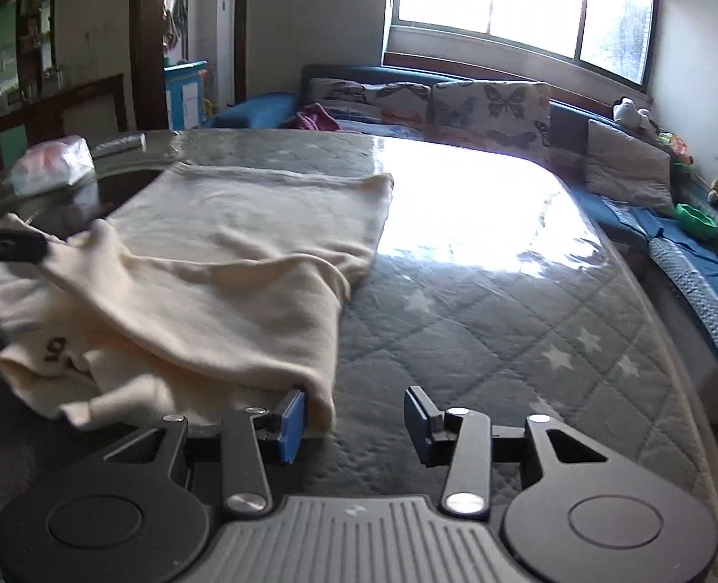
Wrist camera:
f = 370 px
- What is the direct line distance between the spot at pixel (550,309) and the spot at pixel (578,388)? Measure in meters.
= 0.076
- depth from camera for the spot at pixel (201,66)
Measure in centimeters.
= 275.1
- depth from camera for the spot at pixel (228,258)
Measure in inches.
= 10.6
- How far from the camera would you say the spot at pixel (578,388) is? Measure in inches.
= 7.7
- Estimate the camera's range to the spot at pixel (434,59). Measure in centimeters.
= 188.0
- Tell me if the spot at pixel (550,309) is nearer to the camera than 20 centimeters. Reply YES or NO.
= NO.
